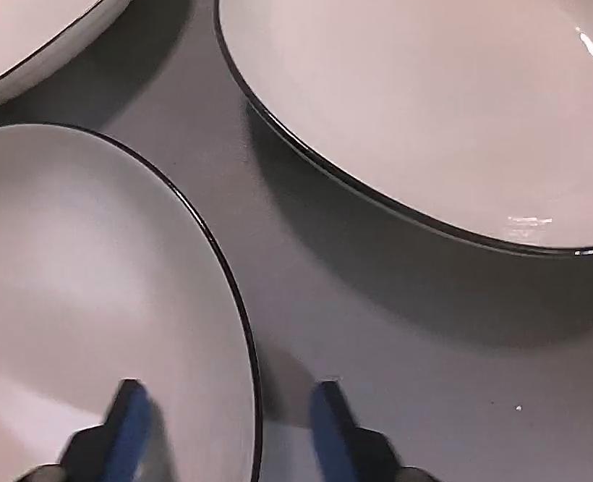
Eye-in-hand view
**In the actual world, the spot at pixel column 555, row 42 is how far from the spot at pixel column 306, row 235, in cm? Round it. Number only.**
13

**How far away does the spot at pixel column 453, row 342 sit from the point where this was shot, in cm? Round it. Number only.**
13

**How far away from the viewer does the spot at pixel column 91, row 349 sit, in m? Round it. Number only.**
0.12

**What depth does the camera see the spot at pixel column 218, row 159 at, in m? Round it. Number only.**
0.15

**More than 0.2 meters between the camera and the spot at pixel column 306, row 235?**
No.

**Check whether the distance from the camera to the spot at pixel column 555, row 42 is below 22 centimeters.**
Yes.

